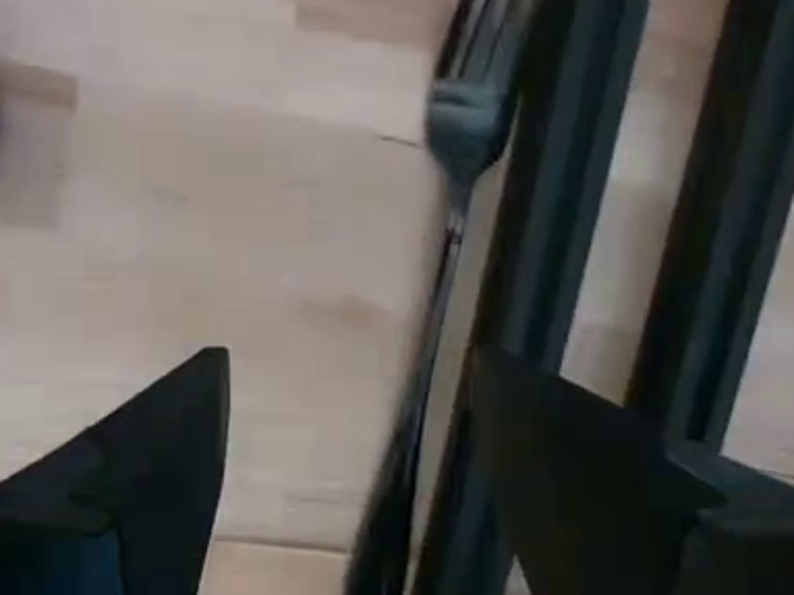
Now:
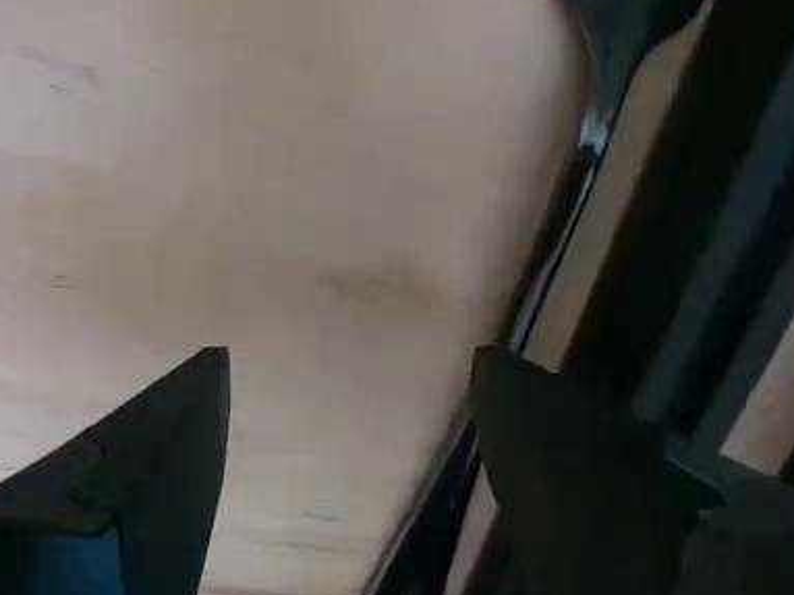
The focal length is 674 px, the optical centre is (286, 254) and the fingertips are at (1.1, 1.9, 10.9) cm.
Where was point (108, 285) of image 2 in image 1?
[181, 318]
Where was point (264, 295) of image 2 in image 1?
[268, 318]
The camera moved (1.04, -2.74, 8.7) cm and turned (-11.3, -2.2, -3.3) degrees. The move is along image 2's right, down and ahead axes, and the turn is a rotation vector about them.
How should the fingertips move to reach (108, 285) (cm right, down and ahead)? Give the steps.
Same point in image 1: (181, 318)
Lens distortion: small
With the camera's turn undone = (181, 318) rotated by (11.3, 2.2, 3.3) degrees = (208, 179)
Disparity in y = 179 − 285 = -106 px
Pixels from centre = 179 − 254 = -75 px
Depth = (focal length × move down − pixels from centre × move ahead) ÷ disparity = (674 × (-2.74) − (-75) × 8.7) ÷ (-106) = (-1846.76 − (-652.5)) ÷ (-106) = -1194.26 ÷ (-106) = 11.3 cm
Right of the camera = (x − centre x) × depth ÷ focal length = (108 − 286) × 11.3 ÷ 674 = -3.0 cm
Down from the camera = (y − centre y) × depth ÷ focal length = (285 − 254) × 11.3 ÷ 674 = 0.5 cm
From the fingertips = (right, down, depth) − fingertips = (-3.0, 0.5, 11.3) − (1.1, 1.9, 10.9) = (-4.1, -1.4, 0.4) cm
Would the fingertips close on that exact spot? maybe
